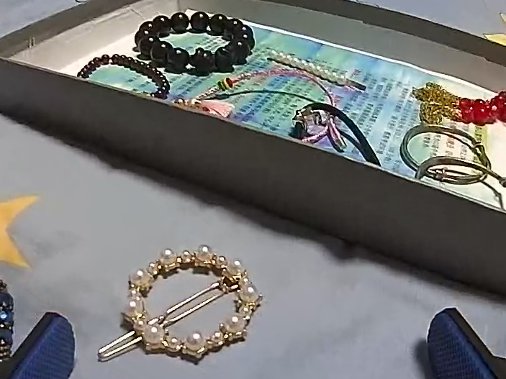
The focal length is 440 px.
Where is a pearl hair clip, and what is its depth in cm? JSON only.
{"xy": [150, 332], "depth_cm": 11.8}
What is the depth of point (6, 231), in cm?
15.0
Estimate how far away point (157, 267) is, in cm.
13.8
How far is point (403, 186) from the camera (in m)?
0.13
